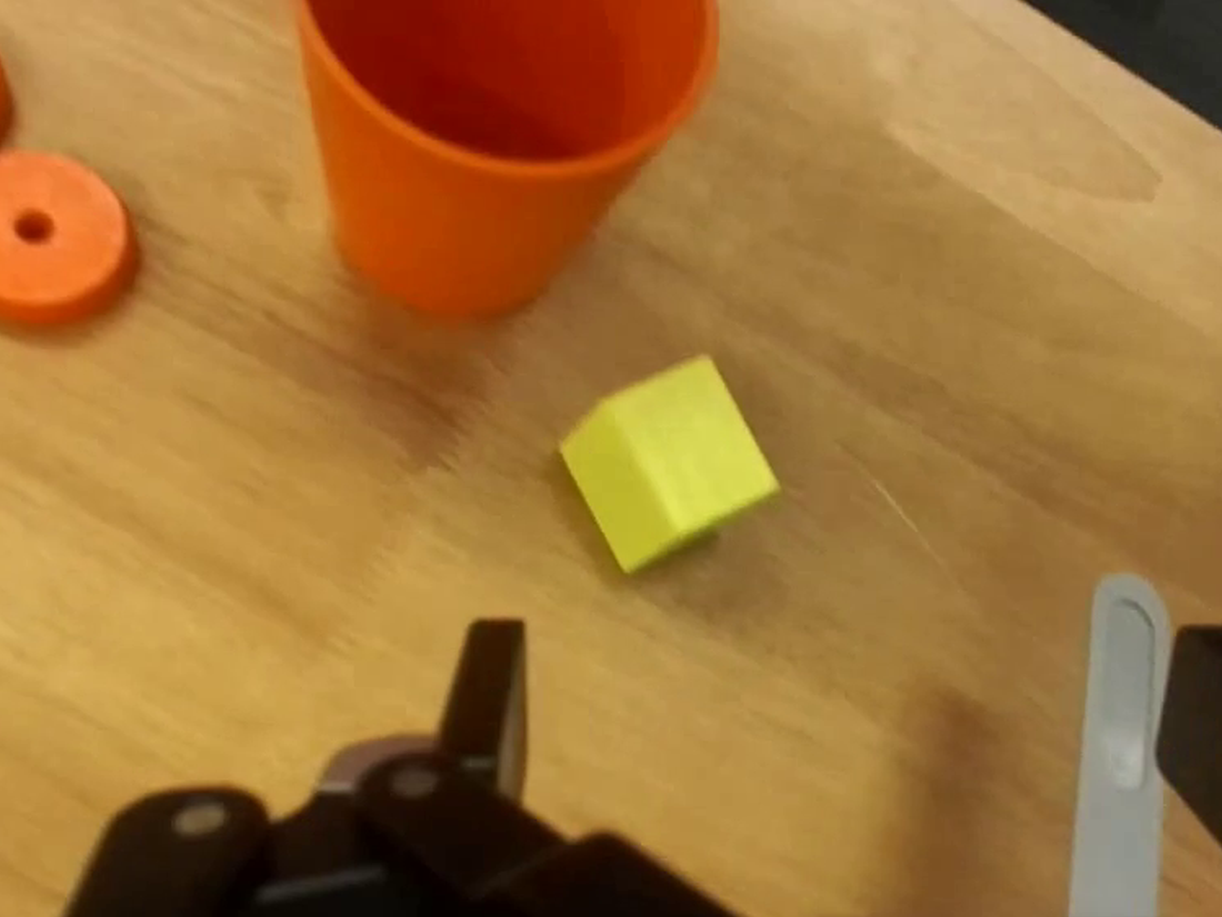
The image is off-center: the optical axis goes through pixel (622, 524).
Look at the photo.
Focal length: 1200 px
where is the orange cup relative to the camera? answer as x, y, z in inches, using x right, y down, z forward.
(-1.0, -4.3, 10.8)

